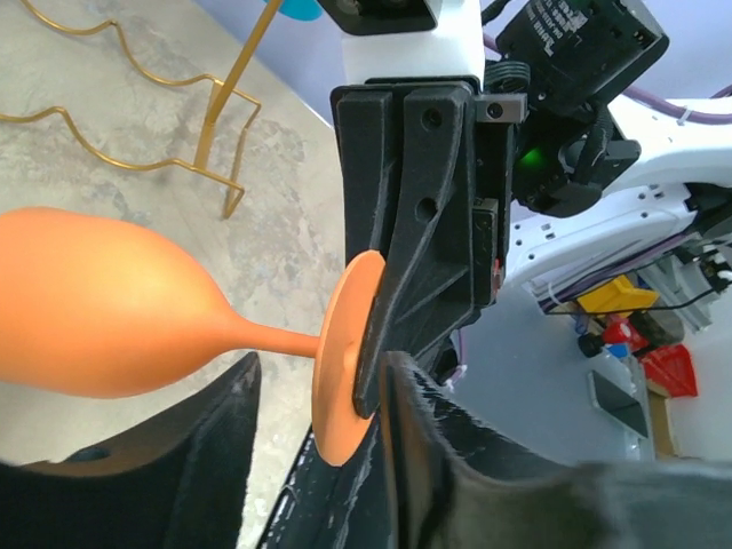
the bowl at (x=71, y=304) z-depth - 17.6 centimetres.
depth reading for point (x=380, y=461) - 48.3 centimetres.
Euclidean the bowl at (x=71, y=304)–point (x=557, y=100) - 23.4 centimetres.
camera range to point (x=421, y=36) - 18.7 centimetres.
